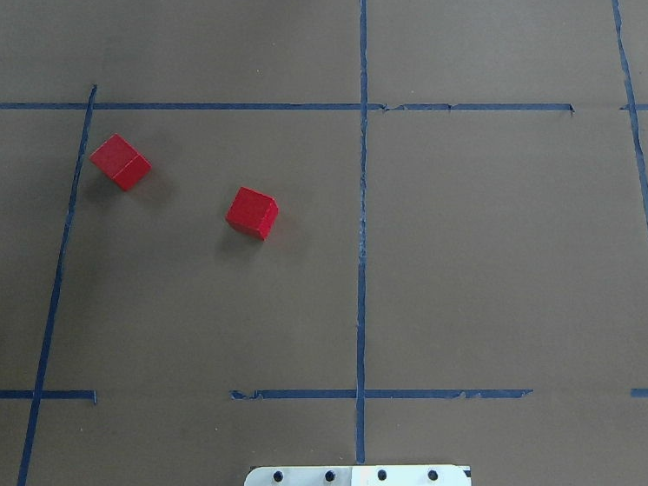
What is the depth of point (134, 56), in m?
0.928
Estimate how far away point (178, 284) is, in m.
0.801
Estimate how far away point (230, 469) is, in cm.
72.7
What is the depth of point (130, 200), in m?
0.848
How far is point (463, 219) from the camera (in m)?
0.839
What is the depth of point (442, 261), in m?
0.820
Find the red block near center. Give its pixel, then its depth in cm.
(252, 212), 78.8 cm
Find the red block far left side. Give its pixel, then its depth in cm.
(127, 167), 80.7 cm
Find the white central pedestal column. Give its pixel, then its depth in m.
(284, 478), 0.711 m
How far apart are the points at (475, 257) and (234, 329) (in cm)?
33.2
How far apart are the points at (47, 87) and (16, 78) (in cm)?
5.1
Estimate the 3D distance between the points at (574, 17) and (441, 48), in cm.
22.1
